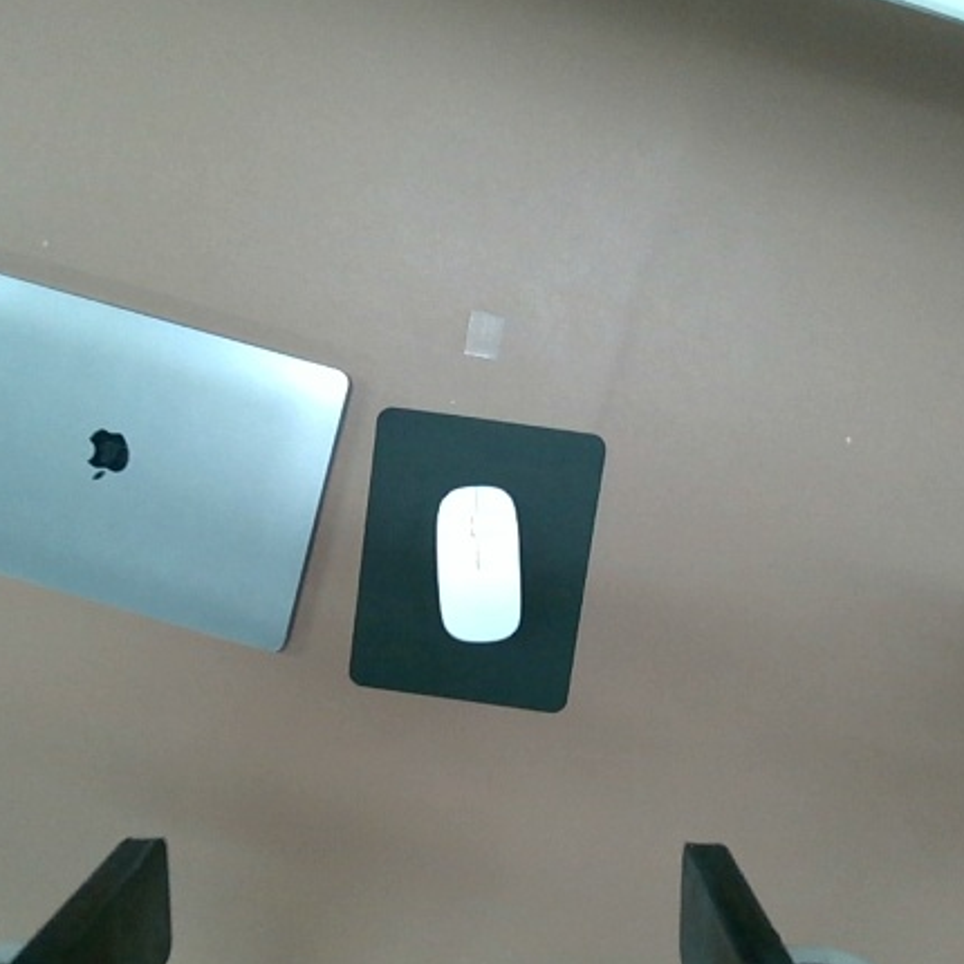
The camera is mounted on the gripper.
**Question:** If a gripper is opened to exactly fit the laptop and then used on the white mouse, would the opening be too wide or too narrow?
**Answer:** too wide

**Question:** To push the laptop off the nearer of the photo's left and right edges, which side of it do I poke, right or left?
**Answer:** right

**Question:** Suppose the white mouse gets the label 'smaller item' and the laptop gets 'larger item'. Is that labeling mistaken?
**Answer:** no

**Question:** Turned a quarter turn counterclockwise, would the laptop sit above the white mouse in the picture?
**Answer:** no

